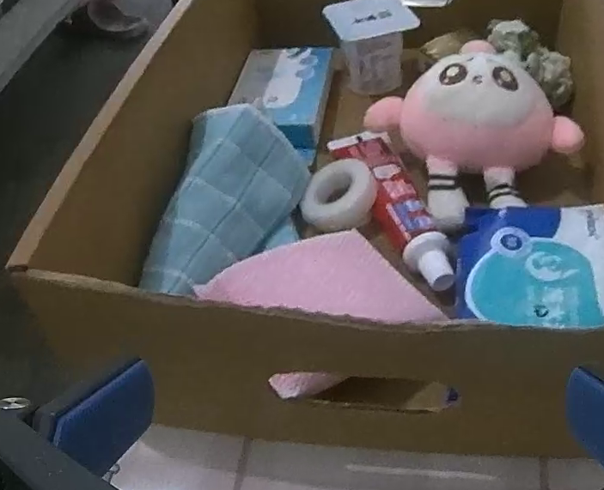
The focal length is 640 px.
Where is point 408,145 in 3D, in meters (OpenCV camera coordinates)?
(0.065, -0.061, 0.392)

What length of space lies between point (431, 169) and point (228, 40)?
18.7cm

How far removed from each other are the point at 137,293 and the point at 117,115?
11.8cm

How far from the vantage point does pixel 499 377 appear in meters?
0.223

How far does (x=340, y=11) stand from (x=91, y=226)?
274mm

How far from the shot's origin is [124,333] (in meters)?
0.246

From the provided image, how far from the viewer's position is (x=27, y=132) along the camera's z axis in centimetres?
119.2

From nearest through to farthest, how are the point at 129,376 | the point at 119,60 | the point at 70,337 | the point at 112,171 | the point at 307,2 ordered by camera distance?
the point at 129,376, the point at 70,337, the point at 112,171, the point at 307,2, the point at 119,60

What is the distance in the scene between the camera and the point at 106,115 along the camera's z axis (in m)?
0.306

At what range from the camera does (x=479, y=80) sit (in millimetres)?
364

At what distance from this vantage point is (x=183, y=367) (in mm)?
256

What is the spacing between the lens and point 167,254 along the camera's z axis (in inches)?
12.84

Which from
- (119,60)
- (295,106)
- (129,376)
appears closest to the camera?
(129,376)

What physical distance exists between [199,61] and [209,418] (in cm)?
23.2

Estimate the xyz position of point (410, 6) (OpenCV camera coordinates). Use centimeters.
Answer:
(8.6, -19.4, 49.8)

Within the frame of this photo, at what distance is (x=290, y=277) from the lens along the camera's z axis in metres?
0.318

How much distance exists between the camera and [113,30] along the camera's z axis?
1.421 meters

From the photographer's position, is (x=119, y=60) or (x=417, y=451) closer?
(x=417, y=451)

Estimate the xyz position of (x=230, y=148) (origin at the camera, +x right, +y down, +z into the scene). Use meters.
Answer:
(-0.040, -0.054, 0.360)

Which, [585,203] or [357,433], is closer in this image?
[357,433]

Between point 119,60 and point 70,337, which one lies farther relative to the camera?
point 119,60

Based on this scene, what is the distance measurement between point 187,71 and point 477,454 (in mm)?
278

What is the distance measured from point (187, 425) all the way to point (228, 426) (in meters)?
0.023
